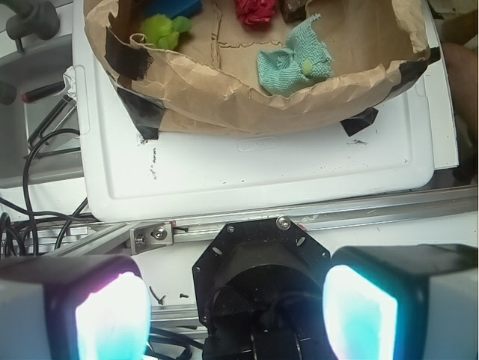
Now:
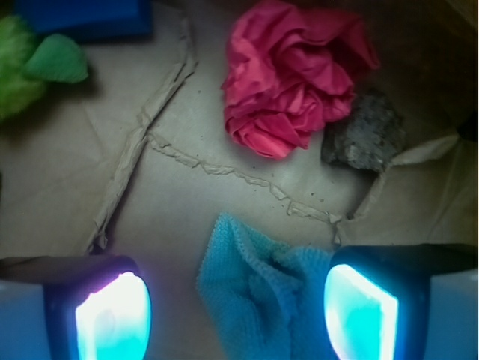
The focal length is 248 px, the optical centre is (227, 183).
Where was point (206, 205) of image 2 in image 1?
[249, 58]
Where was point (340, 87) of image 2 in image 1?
out of view
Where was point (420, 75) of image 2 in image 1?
out of view
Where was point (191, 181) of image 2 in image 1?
[240, 52]
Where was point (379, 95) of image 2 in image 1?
out of view
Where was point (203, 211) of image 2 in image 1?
[249, 60]
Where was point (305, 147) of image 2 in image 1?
[273, 14]
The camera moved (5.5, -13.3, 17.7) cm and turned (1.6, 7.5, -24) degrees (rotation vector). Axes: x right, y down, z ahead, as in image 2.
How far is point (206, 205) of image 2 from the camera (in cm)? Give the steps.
In image 1: (249, 58)
Lens distortion: small
Corrected for the turn = (249, 58) rotated by (-1.6, -7.5, 24) degrees = (263, 81)
Disparity in y = 81 − 205 = -124 px
Pixels from centre = 81 − 183 = -102 px
Depth = (focal length × move down − pixels from centre × move ahead) / disparity = (248 × (-13.3) − (-102) × 17.7) / (-124) = (-3298.4 − (-1805.4)) / (-124) = -1493 / (-124) = 12.0 cm
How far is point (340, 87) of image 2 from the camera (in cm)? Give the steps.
In image 1: out of view, so can't triangulate
Depth by eye ≈ 8.4 cm
